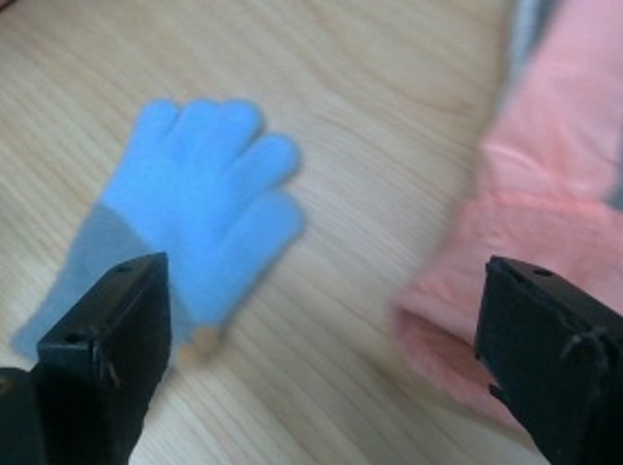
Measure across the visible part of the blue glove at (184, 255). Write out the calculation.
Actual span ~ 7.2 cm
Endpoints: (96, 206), (247, 290)
Span in pixels = sqrt((247 - 96)**2 + (290 - 206)**2) = 173 px
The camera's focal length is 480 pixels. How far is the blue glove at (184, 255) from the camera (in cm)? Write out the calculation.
Distance from the camera = focal length * actual span / span in pixels = 480 * 7.2 / 173 = 20.0 cm
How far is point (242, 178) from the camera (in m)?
0.198
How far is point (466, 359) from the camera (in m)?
0.152
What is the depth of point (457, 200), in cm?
19.5
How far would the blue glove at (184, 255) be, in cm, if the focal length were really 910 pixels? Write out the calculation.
Distance from the camera = focal length * actual span / span in pixels = 910 * 7.2 / 173 = 37.9 cm
